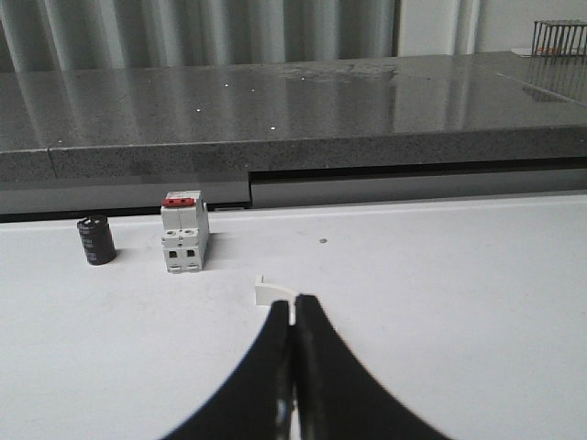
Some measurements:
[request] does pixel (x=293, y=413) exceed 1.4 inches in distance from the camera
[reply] yes
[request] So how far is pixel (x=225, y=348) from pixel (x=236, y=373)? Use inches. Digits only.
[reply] 12.0
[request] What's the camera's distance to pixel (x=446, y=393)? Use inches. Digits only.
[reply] 12.6
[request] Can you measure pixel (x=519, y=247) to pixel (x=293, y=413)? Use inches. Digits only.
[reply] 18.4
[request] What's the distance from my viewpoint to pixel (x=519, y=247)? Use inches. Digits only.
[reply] 19.2
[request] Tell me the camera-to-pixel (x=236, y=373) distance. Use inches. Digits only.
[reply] 3.1
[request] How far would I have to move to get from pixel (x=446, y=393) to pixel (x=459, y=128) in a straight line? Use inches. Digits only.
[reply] 13.3
